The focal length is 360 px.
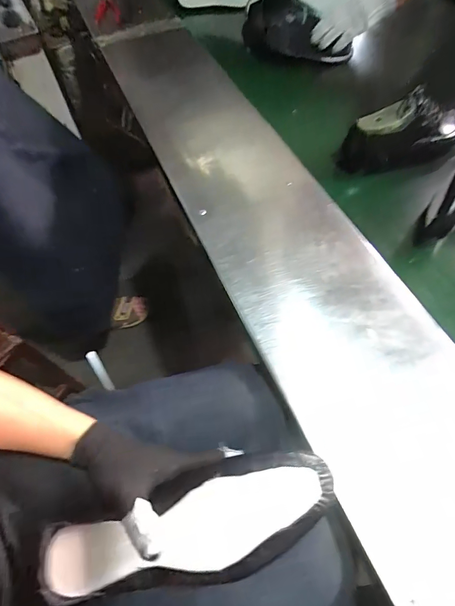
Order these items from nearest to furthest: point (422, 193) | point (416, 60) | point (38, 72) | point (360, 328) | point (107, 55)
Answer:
point (360, 328)
point (422, 193)
point (107, 55)
point (38, 72)
point (416, 60)

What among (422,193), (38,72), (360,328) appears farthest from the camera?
(38,72)

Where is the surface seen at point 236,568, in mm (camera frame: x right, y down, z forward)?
(9, 235, 326)

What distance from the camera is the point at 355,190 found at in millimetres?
691

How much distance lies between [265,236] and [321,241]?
3.34 inches

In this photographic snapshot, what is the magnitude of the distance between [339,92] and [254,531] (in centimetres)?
96.0

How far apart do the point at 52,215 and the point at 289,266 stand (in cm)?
70.4

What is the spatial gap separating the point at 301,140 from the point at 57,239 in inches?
27.90

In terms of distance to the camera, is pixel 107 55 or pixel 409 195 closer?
pixel 409 195

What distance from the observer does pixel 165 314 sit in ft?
4.244

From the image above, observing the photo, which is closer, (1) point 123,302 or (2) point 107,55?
(2) point 107,55

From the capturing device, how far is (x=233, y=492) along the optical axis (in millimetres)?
354

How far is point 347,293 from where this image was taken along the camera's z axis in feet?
1.611

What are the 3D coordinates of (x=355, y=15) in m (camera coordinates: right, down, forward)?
(0.304, -0.681, 0.835)

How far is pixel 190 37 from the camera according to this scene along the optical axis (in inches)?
33.79

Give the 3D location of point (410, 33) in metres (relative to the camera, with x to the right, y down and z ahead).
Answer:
(0.583, -0.860, 1.122)

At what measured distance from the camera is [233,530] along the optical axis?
0.341 metres

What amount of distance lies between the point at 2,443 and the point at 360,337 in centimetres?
42.0

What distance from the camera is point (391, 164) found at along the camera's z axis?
2.167ft

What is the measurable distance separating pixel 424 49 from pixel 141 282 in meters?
1.213

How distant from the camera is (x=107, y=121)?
3.732 feet

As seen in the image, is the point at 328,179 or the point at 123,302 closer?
the point at 328,179

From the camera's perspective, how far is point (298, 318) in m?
0.477
